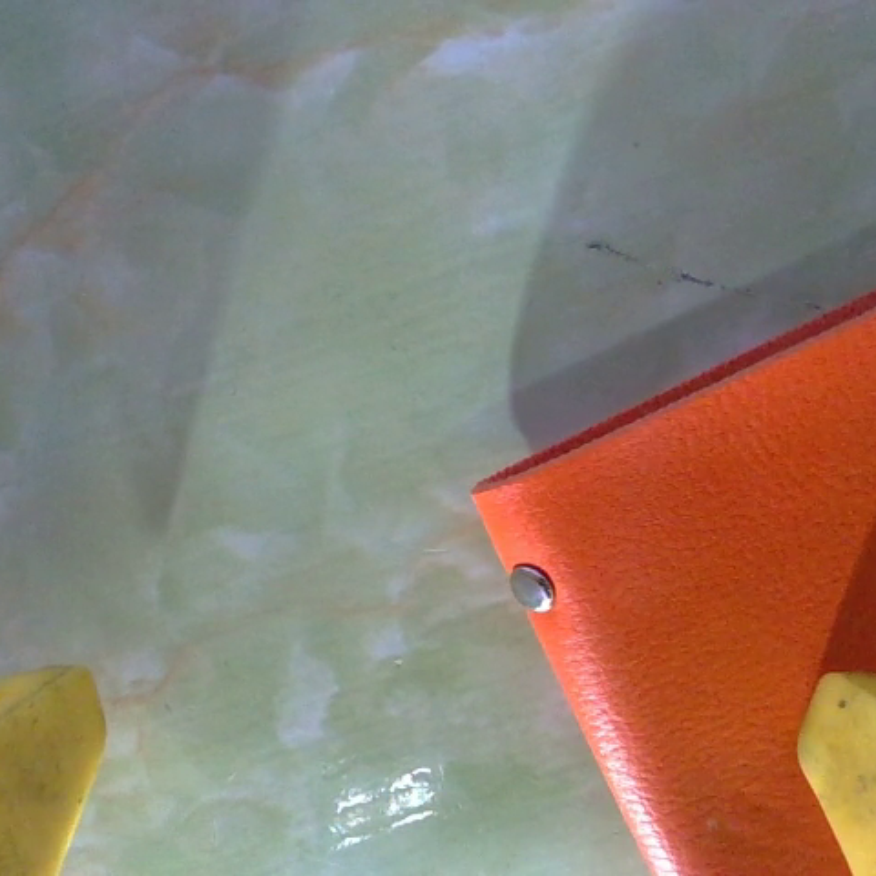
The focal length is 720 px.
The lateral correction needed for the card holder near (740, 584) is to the right.
